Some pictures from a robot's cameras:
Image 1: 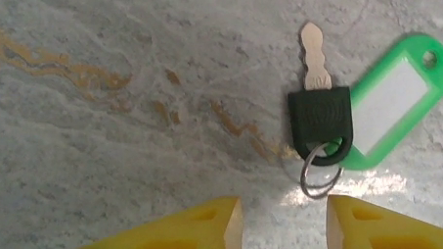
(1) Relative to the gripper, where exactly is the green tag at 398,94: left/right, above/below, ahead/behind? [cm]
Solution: right 3.6 cm, up 1.5 cm and forward 3.6 cm
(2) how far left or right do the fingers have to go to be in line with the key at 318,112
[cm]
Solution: right 1.0 cm
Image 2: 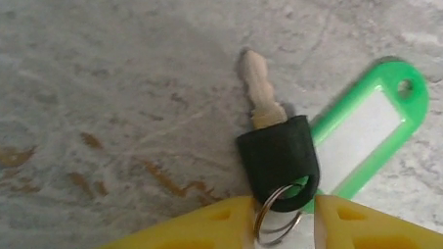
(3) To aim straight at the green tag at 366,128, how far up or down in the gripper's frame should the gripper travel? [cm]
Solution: up 1.3 cm
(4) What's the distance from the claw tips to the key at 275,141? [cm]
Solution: 1.9 cm
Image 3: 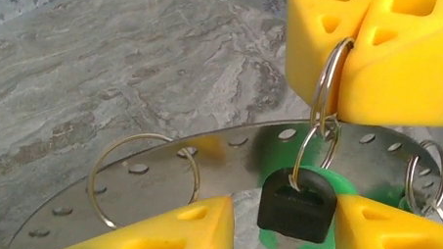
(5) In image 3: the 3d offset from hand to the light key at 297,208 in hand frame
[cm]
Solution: right 0.4 cm, up 0.1 cm and forward 0.2 cm
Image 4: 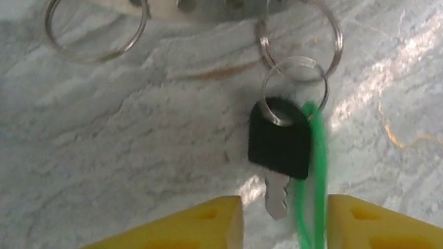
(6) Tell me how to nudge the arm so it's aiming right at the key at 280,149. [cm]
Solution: left 0.1 cm and up 0.6 cm
